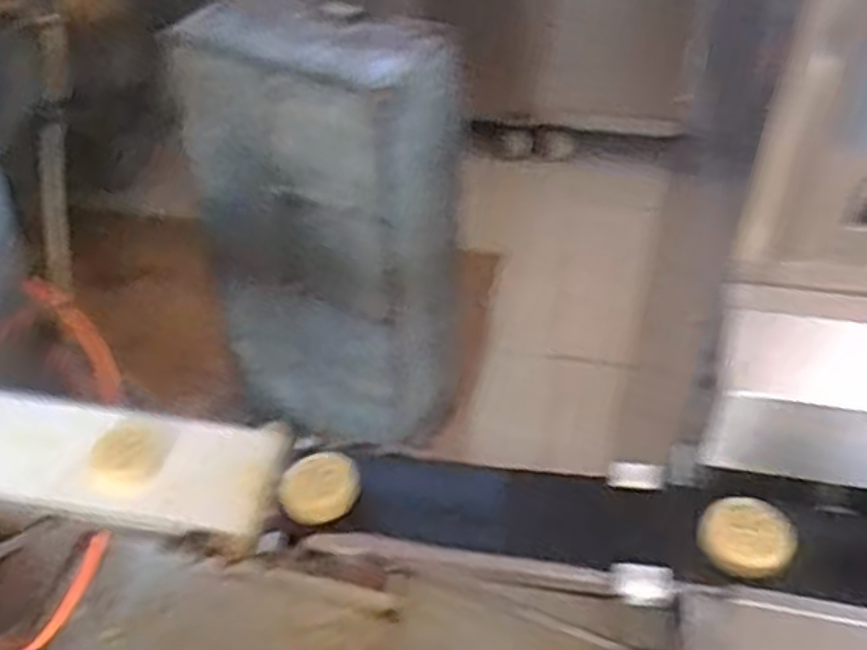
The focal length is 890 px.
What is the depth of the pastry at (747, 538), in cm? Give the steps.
Endpoints: (696, 538), (798, 538)
Physical size ≈ 9.4 cm
Size in the image = 798 - 696 = 102 px
Depth = focal length * physical size / size in the image = 890 * 9.4 / 102 = 82.0 cm
